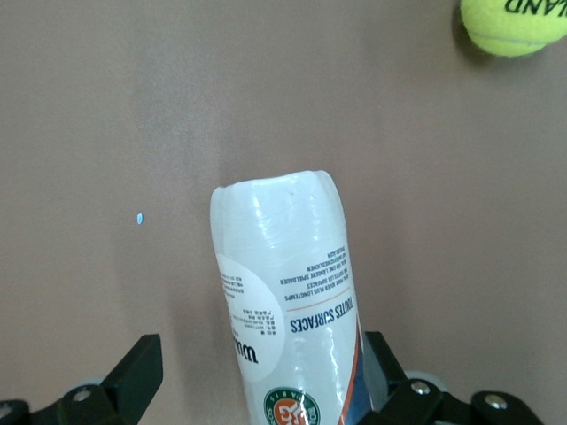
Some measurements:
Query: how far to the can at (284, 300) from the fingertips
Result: 0.021 meters
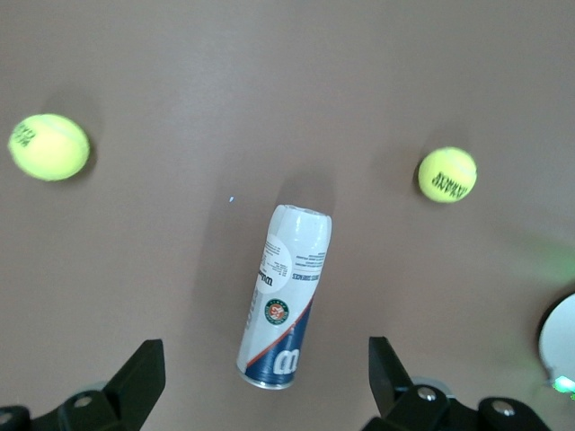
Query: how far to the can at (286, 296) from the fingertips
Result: 0.235 meters
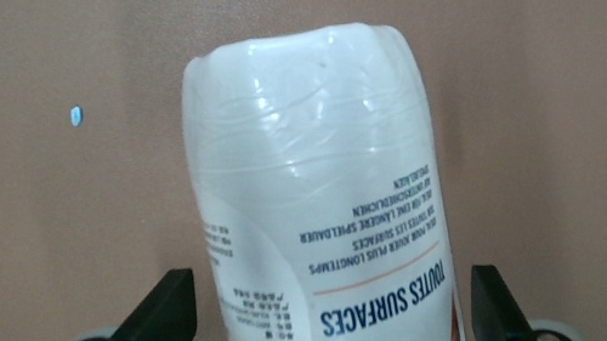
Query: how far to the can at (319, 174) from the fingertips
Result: 0.064 meters
